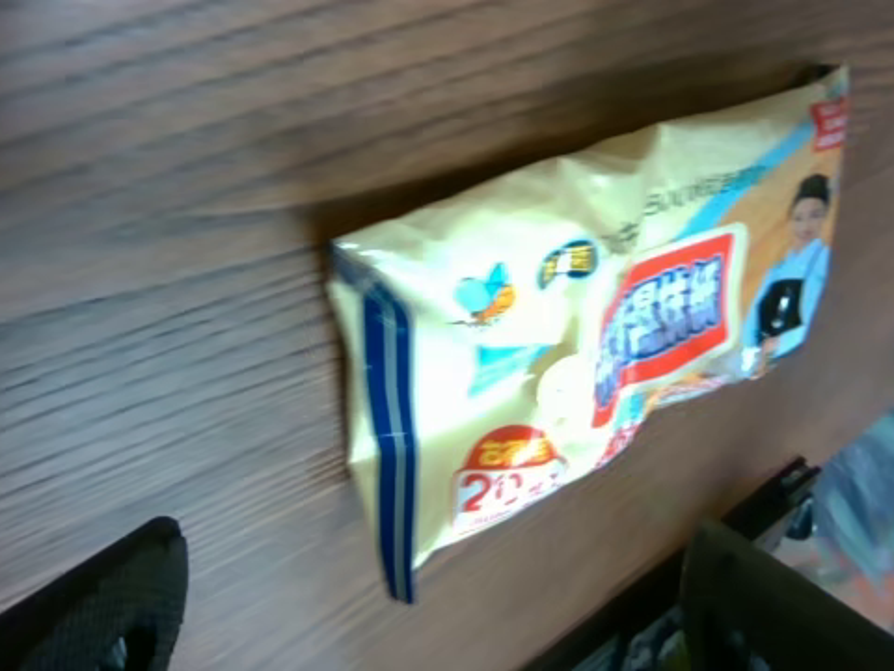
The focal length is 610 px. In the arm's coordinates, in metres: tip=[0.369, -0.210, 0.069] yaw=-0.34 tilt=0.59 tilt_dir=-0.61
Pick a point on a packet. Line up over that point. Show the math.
Packet: at (598, 287)
Where the gripper would land: (246, 317)
Gap right in the picture ≈ 0.092 m
Gap up in the picture ≈ -0.005 m (as if seen from straight overhead; perspective puts the point's pixel above the landing spot)
Picture right, in the arm's axes = (cos(yaw), sin(yaw)) = (cos(-0.34), sin(-0.34)) = (0.943, -0.333)
Picture up, in the arm's axes = (-sin(yaw), cos(yaw)) = (0.333, 0.943)
Move = gap right × picture right + gap up × picture up = 0.092 × (0.943, -0.333) + (-0.005) × (0.333, 0.943) = (0.085, -0.035) m
New position = tip + move = (0.369, -0.210) + (0.085, -0.035) = (0.454, -0.245) m
Distance to move = √(0.085² + (-0.035)²) = 0.092 m
Lined up before the move (within 0.02 m)? 0.092 ≥ 0.02, so no
